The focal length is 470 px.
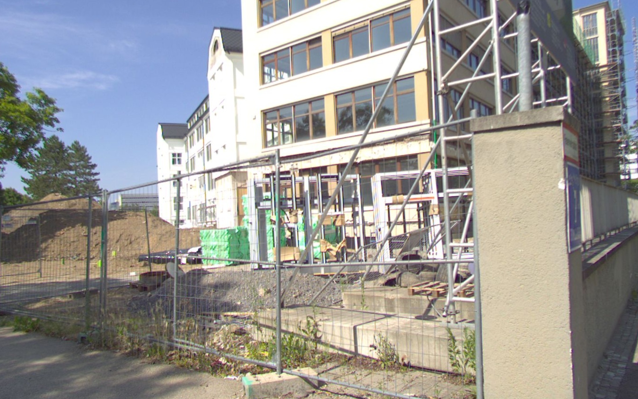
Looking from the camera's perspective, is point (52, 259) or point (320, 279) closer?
point (320, 279)

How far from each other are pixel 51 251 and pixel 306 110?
1706cm

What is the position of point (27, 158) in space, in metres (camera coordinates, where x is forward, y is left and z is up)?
(22.05, 14.15, 1.92)

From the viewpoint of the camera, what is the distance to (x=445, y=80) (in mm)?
4508

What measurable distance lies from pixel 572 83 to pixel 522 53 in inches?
210

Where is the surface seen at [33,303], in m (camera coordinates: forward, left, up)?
(9.67, 6.12, -2.17)

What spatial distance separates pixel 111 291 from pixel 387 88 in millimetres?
9052

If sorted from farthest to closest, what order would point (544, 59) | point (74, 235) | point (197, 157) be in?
point (197, 157) → point (74, 235) → point (544, 59)

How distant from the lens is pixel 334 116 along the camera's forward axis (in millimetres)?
28222

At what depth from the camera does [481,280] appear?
7904 mm

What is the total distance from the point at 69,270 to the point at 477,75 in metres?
17.4

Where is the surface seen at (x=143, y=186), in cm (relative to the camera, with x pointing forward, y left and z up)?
(565, 216, 15)

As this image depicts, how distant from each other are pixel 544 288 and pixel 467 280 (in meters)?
1.02

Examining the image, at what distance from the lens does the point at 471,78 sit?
4377 millimetres

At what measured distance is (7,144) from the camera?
69.0 feet

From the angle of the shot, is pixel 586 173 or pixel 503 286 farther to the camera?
pixel 503 286

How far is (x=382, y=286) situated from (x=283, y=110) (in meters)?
23.6

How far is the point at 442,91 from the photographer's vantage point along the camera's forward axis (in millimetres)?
4527

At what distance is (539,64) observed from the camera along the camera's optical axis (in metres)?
2.94

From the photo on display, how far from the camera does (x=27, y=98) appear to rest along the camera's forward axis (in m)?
24.0

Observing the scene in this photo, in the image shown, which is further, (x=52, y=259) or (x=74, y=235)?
(x=74, y=235)

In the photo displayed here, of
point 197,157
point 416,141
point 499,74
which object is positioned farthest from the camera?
point 197,157

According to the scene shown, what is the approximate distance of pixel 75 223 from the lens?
2339 centimetres
